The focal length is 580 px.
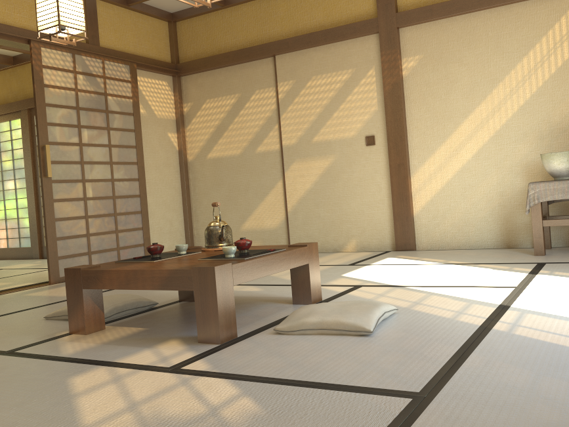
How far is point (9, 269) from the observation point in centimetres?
738

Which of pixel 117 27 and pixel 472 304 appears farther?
pixel 117 27

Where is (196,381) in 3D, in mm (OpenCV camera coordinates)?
(-315, 603, 2116)

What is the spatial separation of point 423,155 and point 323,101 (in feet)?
4.14

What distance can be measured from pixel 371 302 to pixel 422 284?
96 centimetres

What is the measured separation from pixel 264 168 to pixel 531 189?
3.06m

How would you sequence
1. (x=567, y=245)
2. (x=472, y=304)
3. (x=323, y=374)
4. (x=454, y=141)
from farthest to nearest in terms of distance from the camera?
(x=454, y=141)
(x=567, y=245)
(x=472, y=304)
(x=323, y=374)

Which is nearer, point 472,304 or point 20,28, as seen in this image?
point 472,304

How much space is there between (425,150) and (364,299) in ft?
8.90

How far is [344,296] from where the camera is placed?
3.56m

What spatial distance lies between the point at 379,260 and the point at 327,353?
296cm

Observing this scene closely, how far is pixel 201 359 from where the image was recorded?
2410mm

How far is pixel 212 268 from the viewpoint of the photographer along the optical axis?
2.62m

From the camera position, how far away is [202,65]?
6936 millimetres

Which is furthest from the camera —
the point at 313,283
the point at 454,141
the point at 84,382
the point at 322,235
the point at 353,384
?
the point at 322,235

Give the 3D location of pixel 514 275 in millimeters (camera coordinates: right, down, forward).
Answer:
(1508, 408, 3780)

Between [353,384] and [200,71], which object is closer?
[353,384]

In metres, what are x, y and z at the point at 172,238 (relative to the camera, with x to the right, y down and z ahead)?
(-1.34, 0.30, 7.05)

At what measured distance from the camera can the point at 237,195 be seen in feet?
22.7

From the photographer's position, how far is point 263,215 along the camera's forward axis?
266 inches

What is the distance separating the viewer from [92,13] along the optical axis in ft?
20.0

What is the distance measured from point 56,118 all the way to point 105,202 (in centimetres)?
98

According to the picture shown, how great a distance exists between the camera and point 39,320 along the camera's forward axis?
3.62m
